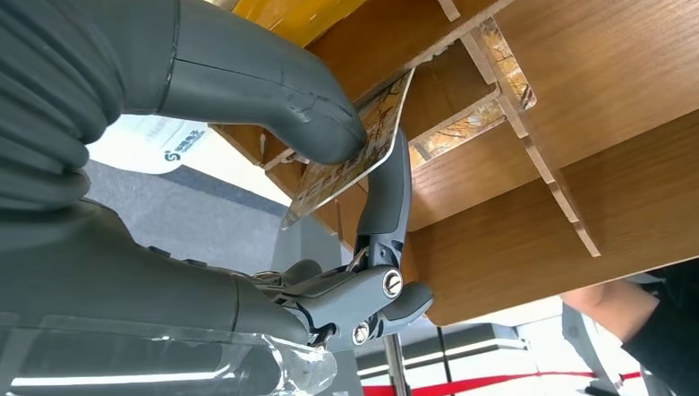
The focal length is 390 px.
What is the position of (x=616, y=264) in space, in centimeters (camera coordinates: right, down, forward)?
(12.4, 3.1, 17.7)

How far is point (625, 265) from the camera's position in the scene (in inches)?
6.86

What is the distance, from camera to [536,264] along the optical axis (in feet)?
0.658

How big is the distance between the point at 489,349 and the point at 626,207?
547.9 cm

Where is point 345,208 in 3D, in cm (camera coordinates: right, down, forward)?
(-0.2, 0.6, 21.1)

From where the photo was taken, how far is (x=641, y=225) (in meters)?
0.178

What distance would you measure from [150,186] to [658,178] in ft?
5.637

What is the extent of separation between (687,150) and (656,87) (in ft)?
0.108

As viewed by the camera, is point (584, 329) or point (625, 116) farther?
point (584, 329)

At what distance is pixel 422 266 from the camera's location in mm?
248

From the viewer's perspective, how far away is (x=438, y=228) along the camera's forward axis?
25.3 cm

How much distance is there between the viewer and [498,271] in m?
0.213

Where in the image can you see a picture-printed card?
(352, 156)

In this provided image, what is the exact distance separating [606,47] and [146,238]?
7.160 ft

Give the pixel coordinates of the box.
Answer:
(464, 129)

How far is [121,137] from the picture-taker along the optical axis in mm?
224

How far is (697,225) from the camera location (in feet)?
0.537

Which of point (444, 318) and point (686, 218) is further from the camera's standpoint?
point (444, 318)

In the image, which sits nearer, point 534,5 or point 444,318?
point 534,5
